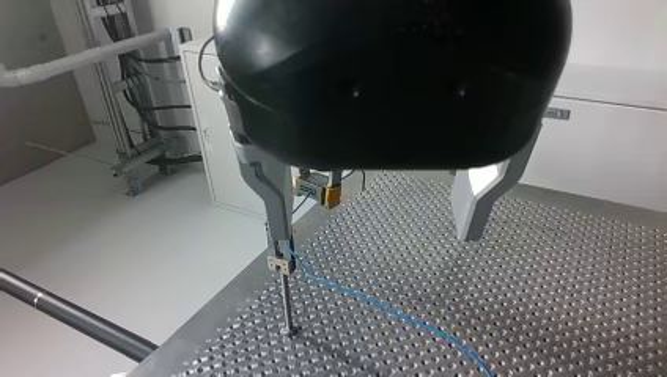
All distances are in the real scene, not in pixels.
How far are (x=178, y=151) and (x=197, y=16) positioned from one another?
27.84 inches

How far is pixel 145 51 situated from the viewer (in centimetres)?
212.3

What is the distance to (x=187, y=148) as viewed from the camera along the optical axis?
7.950 feet

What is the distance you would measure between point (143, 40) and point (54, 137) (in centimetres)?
106.0

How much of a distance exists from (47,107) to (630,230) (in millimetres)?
2799

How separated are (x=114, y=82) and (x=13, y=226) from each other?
773 millimetres

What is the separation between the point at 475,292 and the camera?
0.66m

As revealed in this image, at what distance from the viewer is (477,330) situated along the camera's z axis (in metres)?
0.61

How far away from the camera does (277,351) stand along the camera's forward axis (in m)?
0.59

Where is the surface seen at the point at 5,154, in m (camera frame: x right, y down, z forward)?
(-1.703, -0.228, 2.457)

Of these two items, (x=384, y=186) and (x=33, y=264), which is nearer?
(x=384, y=186)

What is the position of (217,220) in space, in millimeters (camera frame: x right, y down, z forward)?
(-521, 94, 2081)

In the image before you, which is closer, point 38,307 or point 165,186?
point 38,307

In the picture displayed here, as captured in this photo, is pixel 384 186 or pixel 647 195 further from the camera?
pixel 647 195

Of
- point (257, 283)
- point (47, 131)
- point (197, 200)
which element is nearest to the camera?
point (257, 283)

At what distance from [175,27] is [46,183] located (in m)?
1.07

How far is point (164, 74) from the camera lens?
2183 millimetres

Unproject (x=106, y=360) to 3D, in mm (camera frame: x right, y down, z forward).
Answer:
(-701, 490, 1455)

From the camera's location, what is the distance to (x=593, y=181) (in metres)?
1.29

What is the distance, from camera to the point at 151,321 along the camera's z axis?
1.59 meters

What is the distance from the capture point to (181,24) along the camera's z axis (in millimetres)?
2083

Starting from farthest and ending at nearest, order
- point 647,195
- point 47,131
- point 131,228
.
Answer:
point 47,131 → point 131,228 → point 647,195

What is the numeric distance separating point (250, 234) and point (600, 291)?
4.959 feet
